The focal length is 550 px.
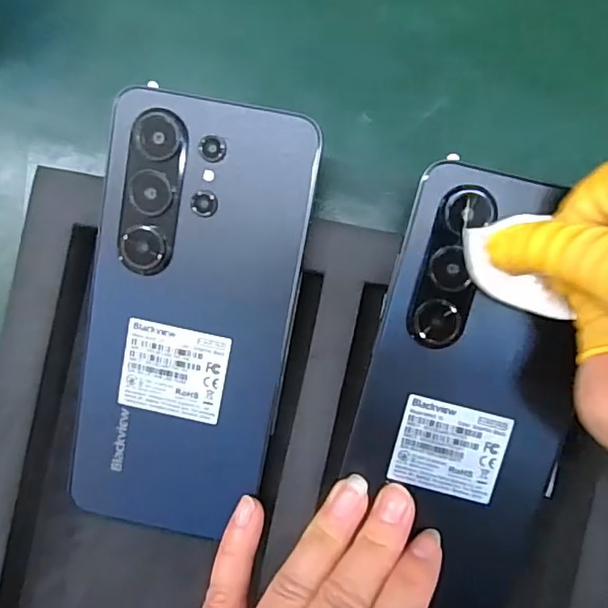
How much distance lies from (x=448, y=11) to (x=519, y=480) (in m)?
0.20

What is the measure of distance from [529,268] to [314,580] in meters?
0.13

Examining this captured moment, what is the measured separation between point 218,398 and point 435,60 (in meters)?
0.17

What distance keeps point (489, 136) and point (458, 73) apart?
0.100 feet

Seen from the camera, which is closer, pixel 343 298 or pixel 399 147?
pixel 343 298

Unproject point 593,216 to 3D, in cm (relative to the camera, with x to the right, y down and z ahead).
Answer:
(8.7, -2.6, 16.6)

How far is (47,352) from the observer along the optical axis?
21.8 cm

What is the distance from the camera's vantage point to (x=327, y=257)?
21.3 centimetres

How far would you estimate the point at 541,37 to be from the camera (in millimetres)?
237

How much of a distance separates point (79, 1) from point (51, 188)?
0.10m

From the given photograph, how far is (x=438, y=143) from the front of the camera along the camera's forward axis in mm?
241

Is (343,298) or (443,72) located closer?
(343,298)

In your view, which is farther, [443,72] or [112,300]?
[443,72]

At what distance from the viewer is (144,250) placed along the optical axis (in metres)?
0.20

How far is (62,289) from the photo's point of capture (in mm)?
219

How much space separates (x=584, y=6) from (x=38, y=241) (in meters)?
0.25

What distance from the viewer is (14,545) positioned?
0.22 metres

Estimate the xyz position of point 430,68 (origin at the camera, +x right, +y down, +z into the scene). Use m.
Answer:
(0.055, -0.102, 0.240)

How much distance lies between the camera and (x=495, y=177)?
19.8 centimetres

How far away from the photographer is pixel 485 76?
9.35 inches

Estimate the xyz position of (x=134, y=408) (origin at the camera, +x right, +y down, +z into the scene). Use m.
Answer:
(-0.067, 0.041, 0.220)
